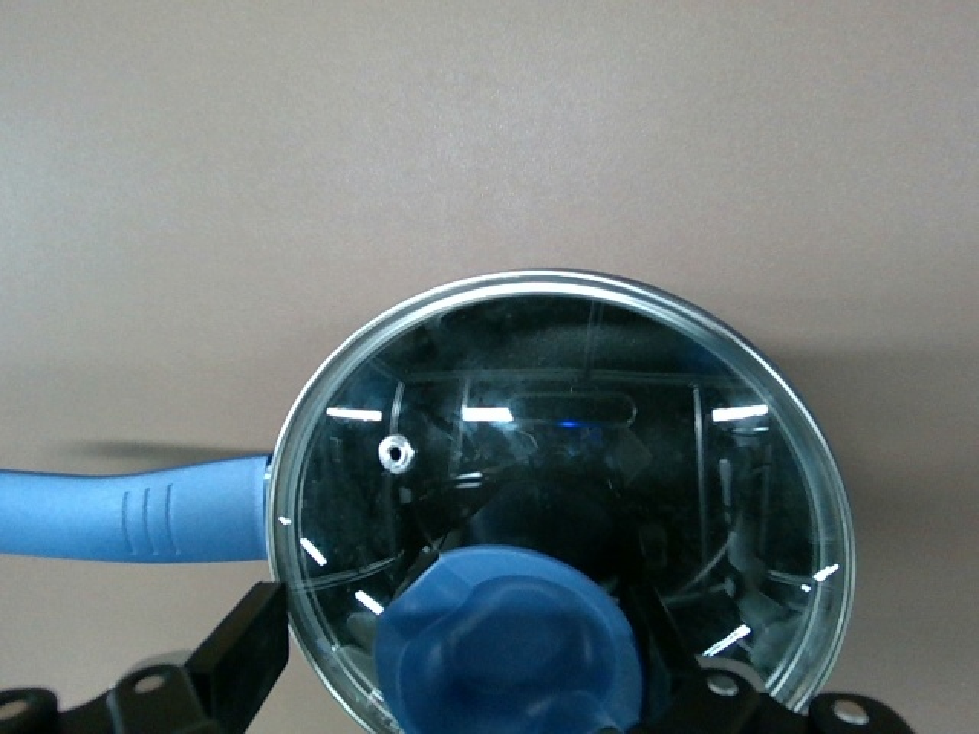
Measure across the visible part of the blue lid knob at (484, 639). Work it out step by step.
Physical size ≈ 5.6 cm
Opposite edges: (375, 639), (635, 639)
Size in the image = 635 − 375 = 260 px
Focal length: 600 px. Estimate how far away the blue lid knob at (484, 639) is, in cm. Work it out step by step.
Depth = focal length × physical size / size in the image = 600 × 5.6 / 260 = 12.9 cm
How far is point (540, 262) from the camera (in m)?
0.243
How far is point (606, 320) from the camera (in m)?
0.154
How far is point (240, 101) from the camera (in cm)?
25.0
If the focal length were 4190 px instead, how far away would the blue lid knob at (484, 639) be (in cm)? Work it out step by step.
Depth = focal length × physical size / size in the image = 4190 × 5.6 / 260 = 90.2 cm
